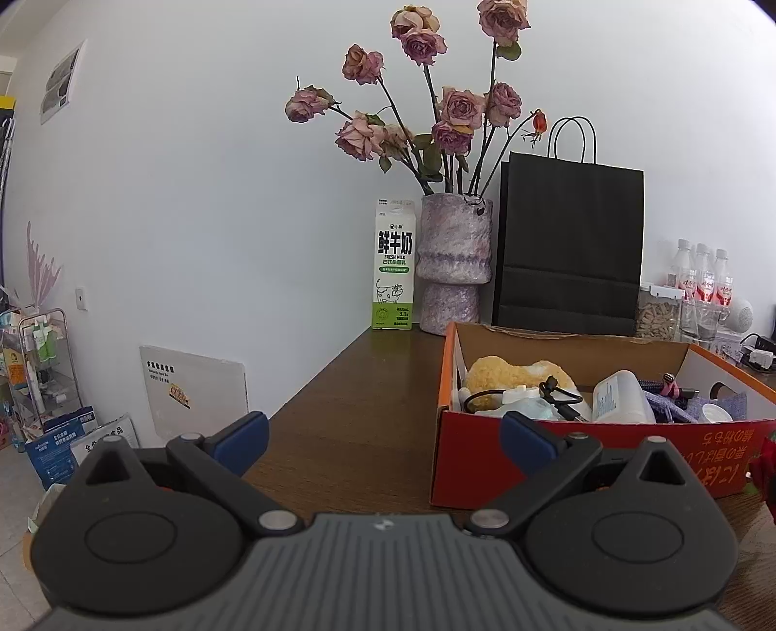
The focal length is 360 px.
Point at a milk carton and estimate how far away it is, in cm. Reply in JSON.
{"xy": [394, 224], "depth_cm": 61.9}
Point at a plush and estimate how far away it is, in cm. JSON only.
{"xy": [491, 373], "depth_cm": 29.4}
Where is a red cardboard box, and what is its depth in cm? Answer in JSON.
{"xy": [473, 472], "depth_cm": 19.6}
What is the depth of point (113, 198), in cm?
87.9
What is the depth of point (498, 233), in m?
0.649
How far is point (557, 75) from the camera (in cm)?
55.9
